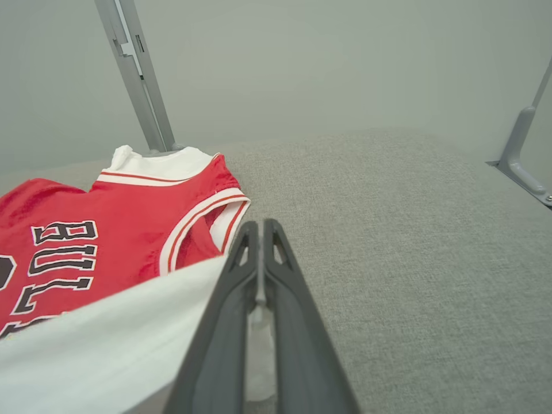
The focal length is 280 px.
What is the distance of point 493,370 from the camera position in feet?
0.56

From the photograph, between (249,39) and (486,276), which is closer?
(486,276)

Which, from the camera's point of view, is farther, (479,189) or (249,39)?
(249,39)

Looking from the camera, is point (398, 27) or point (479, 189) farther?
point (398, 27)

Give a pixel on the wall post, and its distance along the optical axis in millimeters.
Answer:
(136,74), 637 millimeters

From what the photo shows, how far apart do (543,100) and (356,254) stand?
0.92 metres

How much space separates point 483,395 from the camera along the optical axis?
0.16 metres

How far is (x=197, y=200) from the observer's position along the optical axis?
278mm

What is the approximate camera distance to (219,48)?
633 millimetres

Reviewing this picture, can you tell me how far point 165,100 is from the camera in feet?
2.25

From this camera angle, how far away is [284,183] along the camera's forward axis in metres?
0.33

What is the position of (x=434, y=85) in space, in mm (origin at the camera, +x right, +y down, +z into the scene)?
(401, -309, 746)

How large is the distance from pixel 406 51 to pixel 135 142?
2.338ft

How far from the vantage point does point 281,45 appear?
646mm

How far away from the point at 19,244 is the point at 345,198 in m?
0.32

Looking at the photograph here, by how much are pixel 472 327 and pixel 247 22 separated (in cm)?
66.6

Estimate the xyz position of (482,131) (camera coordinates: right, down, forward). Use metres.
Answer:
(0.584, -0.214, 0.841)

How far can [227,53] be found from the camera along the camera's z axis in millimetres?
642
